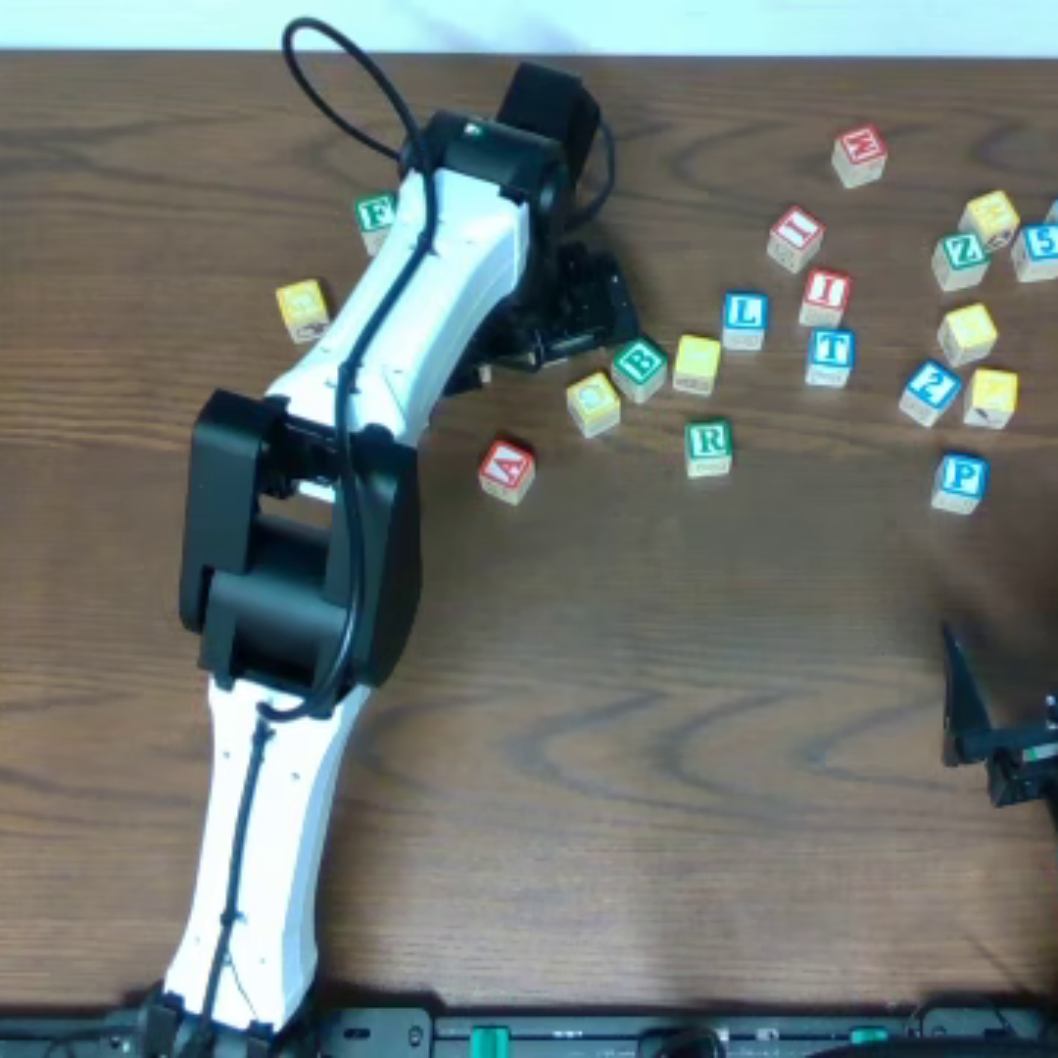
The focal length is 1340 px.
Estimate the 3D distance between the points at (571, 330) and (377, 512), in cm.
33.7
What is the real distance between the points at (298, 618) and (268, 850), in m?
0.12
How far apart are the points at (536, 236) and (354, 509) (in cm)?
23.3
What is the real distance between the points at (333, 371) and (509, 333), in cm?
26.9
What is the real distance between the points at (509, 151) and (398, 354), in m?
0.15
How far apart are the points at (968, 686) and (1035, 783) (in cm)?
6.2
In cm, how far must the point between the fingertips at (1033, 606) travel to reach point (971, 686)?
7.3
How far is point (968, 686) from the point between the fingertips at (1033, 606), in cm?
7.4
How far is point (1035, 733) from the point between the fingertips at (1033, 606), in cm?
9.2
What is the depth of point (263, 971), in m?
0.65
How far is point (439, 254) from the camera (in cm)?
63.4
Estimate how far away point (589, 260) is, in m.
0.87
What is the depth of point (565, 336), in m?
0.86
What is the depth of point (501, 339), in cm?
85.7
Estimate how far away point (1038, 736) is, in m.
0.70
